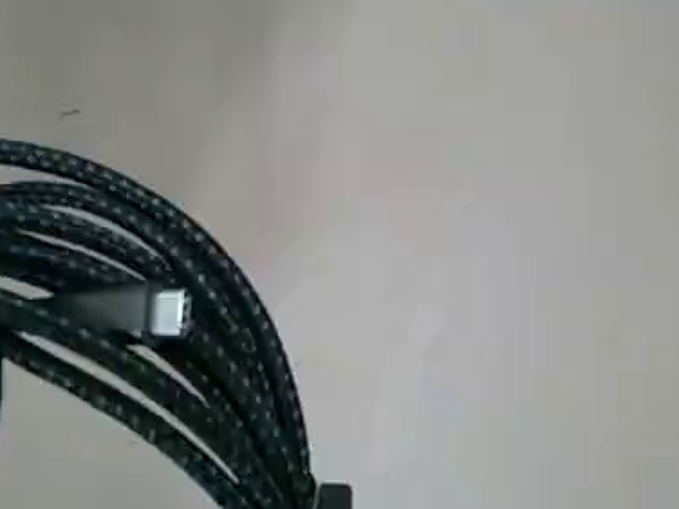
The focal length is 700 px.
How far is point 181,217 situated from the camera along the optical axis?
0.155m

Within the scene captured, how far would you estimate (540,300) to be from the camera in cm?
39.6

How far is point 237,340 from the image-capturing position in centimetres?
15.3

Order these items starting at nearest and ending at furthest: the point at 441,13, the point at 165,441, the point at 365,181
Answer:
the point at 165,441
the point at 441,13
the point at 365,181

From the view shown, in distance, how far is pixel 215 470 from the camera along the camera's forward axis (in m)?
0.141

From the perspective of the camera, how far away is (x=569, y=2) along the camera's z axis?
0.345m

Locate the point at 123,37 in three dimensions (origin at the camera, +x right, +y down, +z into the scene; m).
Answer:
(-0.106, -0.106, 0.347)

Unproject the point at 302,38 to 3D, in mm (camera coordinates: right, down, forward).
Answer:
(-18, -106, 350)

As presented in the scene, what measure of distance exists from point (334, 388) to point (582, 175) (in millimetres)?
183

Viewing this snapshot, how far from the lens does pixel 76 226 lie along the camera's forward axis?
146 mm

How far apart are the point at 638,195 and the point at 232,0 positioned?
23.2 cm

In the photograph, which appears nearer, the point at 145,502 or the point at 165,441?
the point at 165,441

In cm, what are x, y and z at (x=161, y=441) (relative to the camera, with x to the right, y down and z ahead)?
(-3.9, 4.1, 14.9)

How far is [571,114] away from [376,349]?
0.541 ft

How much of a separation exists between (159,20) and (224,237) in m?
0.114

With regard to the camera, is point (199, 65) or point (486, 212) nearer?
point (199, 65)

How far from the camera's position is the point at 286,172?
37.2 cm

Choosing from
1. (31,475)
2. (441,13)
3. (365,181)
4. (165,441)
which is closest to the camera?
(165,441)

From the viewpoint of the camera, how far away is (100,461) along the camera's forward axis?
0.410 meters

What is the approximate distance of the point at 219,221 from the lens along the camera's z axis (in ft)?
1.245

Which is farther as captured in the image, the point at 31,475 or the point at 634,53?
the point at 31,475

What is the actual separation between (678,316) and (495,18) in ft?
0.649

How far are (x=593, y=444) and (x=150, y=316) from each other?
0.361 meters
